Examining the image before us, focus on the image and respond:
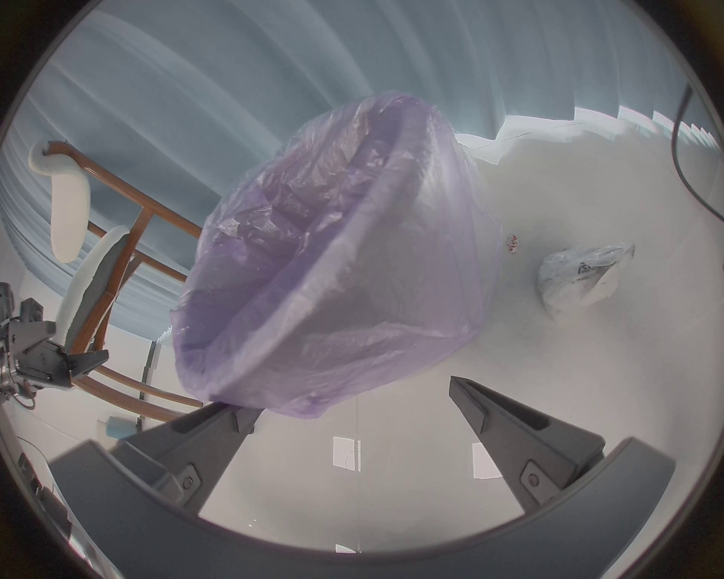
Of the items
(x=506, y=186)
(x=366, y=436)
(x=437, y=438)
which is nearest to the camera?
(x=437, y=438)

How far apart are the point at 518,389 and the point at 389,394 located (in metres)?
0.165

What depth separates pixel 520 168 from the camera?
280mm

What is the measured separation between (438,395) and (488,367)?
0.072 meters

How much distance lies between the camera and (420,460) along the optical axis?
185 mm

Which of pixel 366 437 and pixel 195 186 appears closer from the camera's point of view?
pixel 366 437

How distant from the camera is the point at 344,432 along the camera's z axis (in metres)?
0.249

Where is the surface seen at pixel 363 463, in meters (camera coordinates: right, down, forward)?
(0.004, 0.240, 0.213)

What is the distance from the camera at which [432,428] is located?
20.0 cm

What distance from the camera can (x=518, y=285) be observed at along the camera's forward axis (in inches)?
8.61

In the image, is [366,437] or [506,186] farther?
[506,186]

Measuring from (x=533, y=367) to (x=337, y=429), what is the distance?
281 millimetres

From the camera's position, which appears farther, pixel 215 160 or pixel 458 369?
pixel 215 160

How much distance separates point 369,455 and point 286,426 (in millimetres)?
175

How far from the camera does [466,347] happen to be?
8.88 inches

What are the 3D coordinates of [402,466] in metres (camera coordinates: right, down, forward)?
(0.052, 0.224, 0.190)

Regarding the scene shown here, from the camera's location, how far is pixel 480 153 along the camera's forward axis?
35.0cm

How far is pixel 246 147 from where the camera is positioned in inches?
13.30

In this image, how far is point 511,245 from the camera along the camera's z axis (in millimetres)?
244

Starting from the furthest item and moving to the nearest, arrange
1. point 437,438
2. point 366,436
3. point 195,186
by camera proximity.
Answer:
point 195,186 → point 366,436 → point 437,438

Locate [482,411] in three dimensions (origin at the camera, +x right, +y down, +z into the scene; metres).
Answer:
(0.050, 0.050, 0.064)

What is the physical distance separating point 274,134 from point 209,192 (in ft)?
0.736

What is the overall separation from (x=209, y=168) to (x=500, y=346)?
0.668 m
